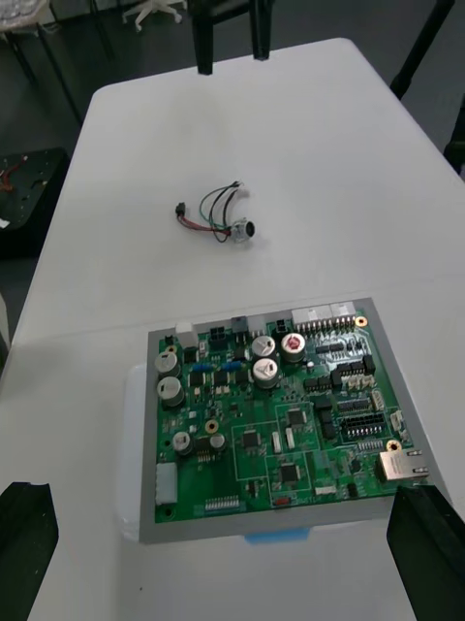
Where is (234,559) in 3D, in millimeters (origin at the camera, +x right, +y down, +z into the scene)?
(7, 225, 343)

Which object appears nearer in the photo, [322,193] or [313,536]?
[313,536]

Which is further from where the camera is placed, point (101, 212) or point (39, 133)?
point (39, 133)

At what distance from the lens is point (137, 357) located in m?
0.489

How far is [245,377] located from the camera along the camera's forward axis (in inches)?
11.30

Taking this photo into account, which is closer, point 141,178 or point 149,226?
point 149,226

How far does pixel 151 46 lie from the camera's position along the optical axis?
342.4 centimetres

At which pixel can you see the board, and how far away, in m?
(280,408), 0.272 m

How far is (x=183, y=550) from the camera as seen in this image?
35.3 centimetres

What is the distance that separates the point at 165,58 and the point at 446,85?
7.251 feet

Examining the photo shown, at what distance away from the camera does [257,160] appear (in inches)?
28.64

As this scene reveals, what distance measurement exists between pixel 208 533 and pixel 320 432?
96mm

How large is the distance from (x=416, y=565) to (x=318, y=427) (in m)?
0.174

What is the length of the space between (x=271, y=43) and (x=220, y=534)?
3.658 m

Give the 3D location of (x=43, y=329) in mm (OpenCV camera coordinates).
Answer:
(-263, 26, 543)

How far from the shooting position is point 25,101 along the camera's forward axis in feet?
9.922

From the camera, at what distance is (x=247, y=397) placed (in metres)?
0.280

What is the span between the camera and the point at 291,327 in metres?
0.305

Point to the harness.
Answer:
(241, 230)
